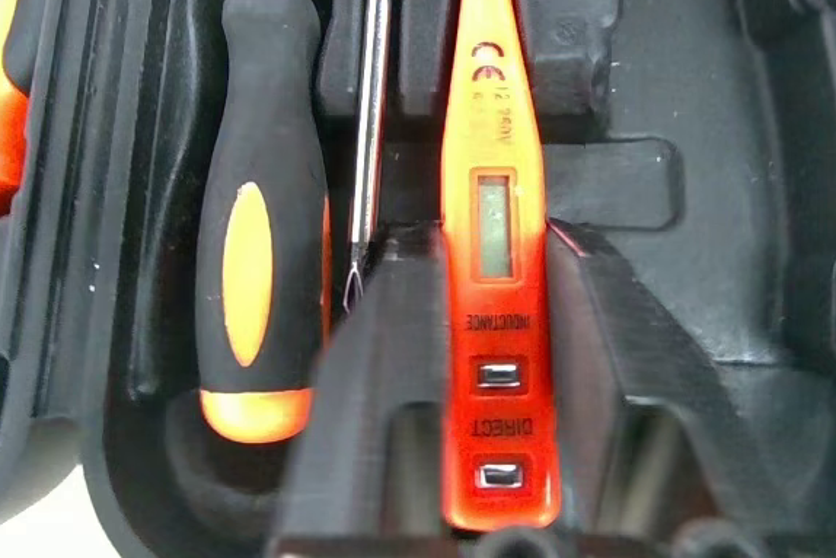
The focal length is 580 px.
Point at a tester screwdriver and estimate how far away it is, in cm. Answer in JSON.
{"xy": [493, 225], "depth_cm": 9.0}
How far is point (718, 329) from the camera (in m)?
0.107
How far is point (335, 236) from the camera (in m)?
0.109
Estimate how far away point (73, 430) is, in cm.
9.2
